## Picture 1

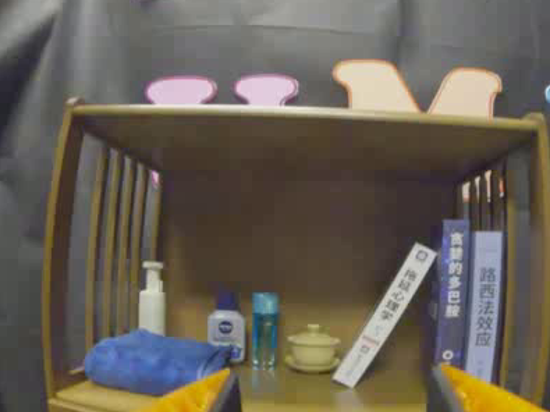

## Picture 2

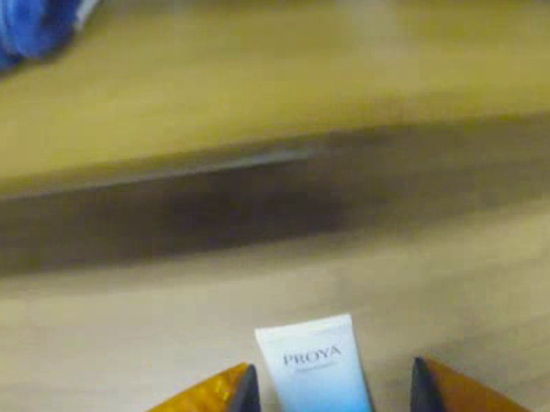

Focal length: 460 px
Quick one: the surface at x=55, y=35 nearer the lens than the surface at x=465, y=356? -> Yes.
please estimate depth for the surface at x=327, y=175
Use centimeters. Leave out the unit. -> 27.2
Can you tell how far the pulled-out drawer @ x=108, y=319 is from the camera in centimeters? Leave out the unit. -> 23.1
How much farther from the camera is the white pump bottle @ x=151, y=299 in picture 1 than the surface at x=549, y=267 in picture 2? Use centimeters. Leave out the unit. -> 47.2
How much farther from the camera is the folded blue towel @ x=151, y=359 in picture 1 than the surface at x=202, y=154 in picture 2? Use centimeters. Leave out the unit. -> 37.3
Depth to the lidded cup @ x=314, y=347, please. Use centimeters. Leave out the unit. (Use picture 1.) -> 64.6
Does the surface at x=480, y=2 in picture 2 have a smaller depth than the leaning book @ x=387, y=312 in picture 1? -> Yes.
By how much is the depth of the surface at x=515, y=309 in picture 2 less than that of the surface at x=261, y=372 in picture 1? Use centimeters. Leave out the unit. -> 44.6
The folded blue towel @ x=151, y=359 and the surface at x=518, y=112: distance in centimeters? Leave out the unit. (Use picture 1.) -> 86.5
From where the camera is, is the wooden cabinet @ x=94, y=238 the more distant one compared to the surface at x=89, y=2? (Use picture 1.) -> No.
